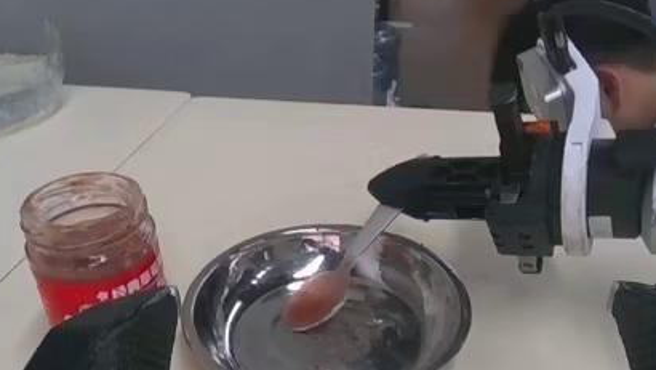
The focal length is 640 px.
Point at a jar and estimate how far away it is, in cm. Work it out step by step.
Location: (90, 228)
Endpoints: (30, 260), (152, 218)
Size in pixels = √((152 - 30)² + (260 - 218)²) = 129 px
Actual size ≈ 5.5 cm
Depth = focal length × actual size / size in pixels = 640 × 5.5 / 129 = 27.3 cm
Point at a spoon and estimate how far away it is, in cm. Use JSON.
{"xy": [320, 297], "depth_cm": 33.5}
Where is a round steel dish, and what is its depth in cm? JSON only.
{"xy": [402, 324], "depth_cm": 32.4}
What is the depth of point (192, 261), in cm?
38.1
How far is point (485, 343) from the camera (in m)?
0.320
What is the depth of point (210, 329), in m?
0.307
